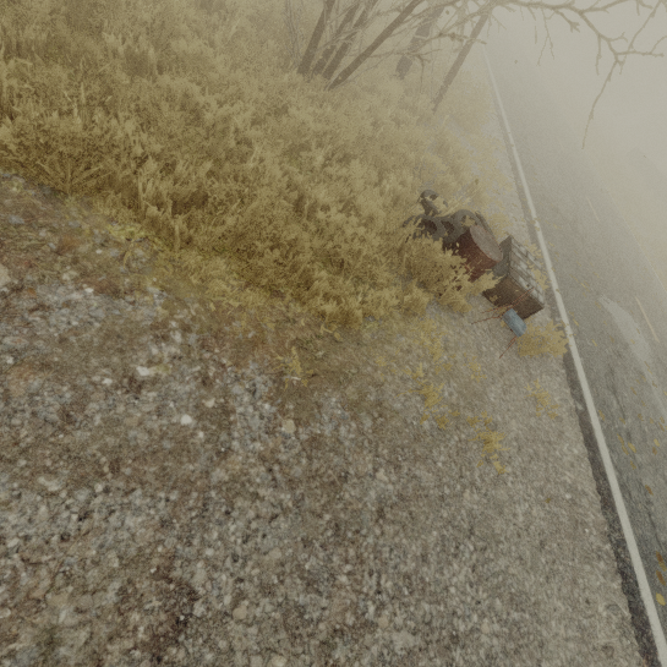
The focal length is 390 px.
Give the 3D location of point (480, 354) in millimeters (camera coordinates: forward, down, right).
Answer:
(5124, 267, 1948)

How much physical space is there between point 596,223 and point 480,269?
9.62 m

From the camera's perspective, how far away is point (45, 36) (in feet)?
12.2

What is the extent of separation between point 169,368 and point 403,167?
16.2 feet

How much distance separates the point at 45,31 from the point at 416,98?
6.74 metres

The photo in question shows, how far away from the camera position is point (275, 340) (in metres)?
3.73

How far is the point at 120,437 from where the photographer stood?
8.79 feet

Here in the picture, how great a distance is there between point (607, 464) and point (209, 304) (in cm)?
541

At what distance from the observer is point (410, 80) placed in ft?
27.9

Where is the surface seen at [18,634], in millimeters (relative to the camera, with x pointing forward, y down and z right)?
(2047, 1478, -1546)

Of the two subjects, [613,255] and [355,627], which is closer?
[355,627]

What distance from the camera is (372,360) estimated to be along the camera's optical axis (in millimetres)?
4098

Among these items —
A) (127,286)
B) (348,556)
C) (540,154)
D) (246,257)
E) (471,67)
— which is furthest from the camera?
(471,67)

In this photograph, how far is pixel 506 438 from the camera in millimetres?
4532

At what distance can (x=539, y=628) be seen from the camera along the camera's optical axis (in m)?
3.47

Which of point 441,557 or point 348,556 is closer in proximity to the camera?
point 348,556

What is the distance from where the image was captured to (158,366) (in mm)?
3035

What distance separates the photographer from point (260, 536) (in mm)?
2833

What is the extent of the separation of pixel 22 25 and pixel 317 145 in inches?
129

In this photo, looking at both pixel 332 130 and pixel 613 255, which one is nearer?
pixel 332 130

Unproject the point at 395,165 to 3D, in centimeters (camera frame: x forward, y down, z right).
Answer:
(607, -266, 99)

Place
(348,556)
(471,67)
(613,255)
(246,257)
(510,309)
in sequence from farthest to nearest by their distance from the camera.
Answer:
(471,67)
(613,255)
(510,309)
(246,257)
(348,556)
